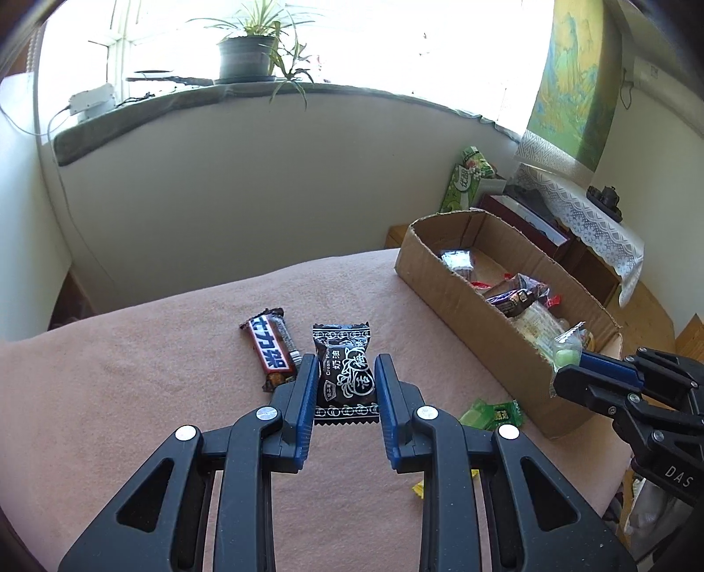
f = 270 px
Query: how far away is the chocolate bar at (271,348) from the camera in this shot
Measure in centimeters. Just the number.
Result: 19.5
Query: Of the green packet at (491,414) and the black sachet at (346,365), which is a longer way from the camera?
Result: green packet
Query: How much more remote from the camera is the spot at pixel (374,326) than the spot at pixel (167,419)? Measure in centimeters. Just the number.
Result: 9.1
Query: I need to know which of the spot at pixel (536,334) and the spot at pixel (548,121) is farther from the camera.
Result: spot at pixel (548,121)
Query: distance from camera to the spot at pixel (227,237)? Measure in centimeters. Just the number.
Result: 62.3
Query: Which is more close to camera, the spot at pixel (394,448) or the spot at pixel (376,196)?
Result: spot at pixel (394,448)
